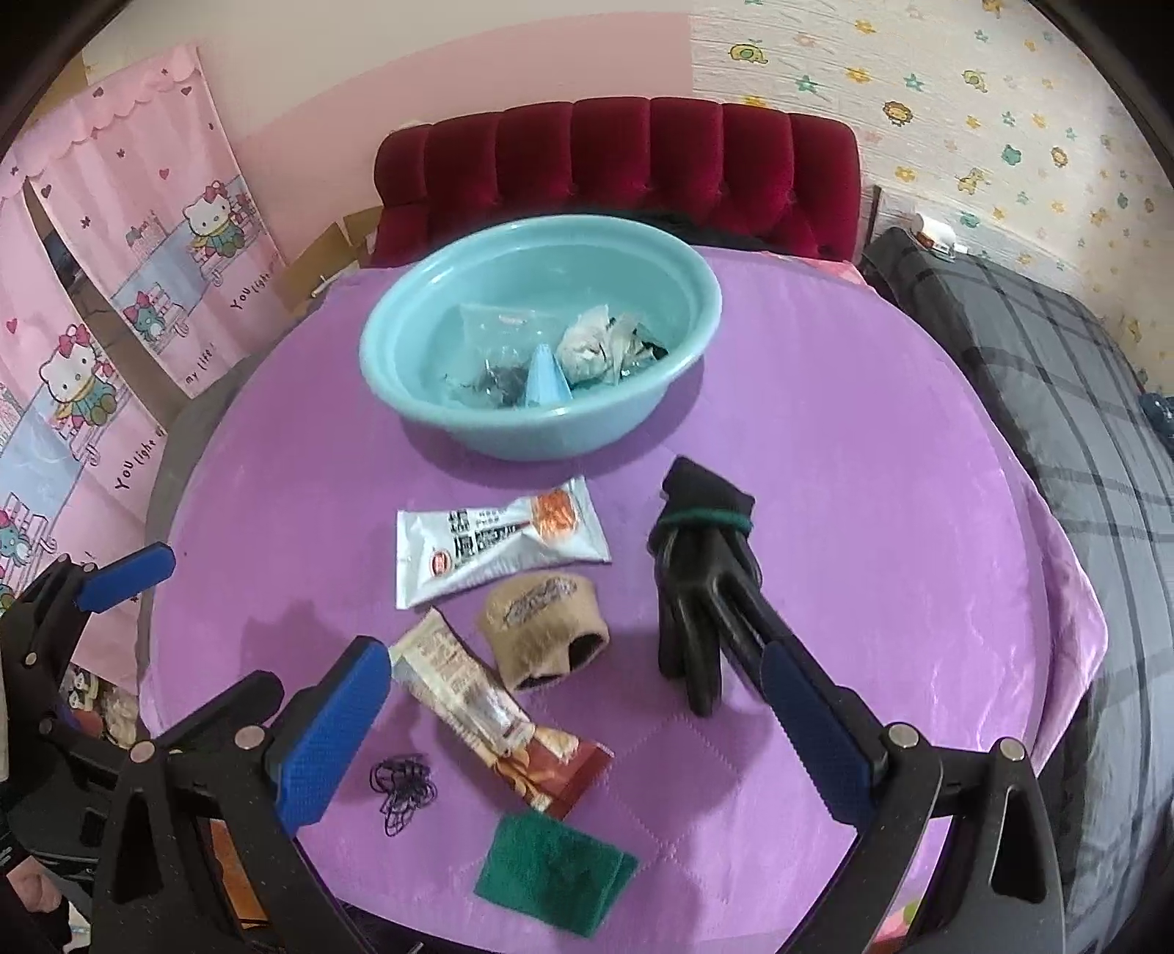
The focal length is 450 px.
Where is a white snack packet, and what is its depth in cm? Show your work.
Location: (446, 551)
Edges: (396, 561), (597, 515)
Size in the image = sqrt((597 - 396)^2 + (561 - 515)^2) = 206 px
True size ≈ 13.5 cm
Depth = focal length * true size / size in the image = 450 * 13.5 / 206 = 29.5 cm
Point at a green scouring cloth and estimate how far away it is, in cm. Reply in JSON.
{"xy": [544, 869], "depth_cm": 18.7}
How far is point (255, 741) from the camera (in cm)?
6.2
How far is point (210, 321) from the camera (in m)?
0.908
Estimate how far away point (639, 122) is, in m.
0.747
